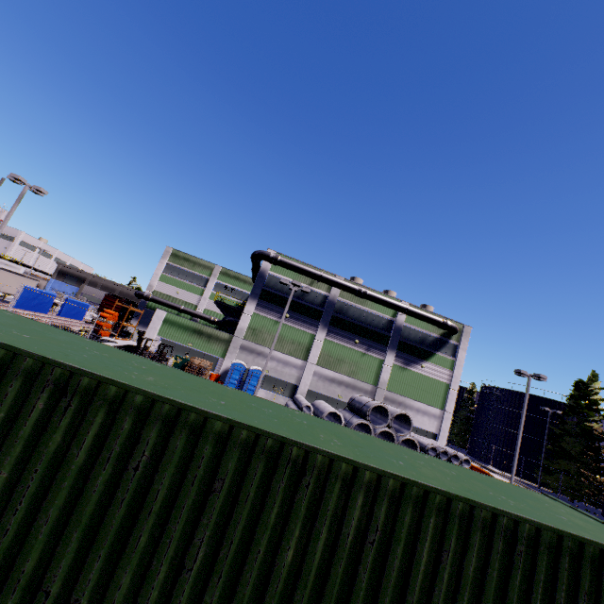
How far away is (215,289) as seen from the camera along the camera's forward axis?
4734cm

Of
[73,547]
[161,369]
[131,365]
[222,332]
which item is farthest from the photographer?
[222,332]

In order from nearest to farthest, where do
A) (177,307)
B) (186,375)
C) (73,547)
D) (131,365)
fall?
(73,547) → (131,365) → (186,375) → (177,307)

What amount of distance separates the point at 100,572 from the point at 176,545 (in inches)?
23.6

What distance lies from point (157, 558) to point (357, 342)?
1214 inches

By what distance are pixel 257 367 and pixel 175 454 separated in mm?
26711

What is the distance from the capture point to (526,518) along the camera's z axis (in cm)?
301

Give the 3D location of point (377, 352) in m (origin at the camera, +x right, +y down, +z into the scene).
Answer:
(8.28, 5.50, 32.91)

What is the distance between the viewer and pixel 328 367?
31.8 metres

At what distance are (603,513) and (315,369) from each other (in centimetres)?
3632

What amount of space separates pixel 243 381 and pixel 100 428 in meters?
28.9

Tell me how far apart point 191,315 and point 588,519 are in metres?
45.5

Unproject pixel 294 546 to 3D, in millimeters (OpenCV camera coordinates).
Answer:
(-63, 2195, 2707)

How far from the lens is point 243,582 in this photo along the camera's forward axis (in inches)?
102

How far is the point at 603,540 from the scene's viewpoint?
10.7 feet

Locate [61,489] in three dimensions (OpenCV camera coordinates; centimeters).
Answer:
(-200, 156, 251)

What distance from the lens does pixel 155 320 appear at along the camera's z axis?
97.8ft

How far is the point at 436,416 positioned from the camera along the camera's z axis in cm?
3269

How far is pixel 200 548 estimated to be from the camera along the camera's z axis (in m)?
2.58

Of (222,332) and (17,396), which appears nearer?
(17,396)

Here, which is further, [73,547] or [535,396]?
[535,396]

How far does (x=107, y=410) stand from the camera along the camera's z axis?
8.80 feet

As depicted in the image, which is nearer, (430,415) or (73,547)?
(73,547)
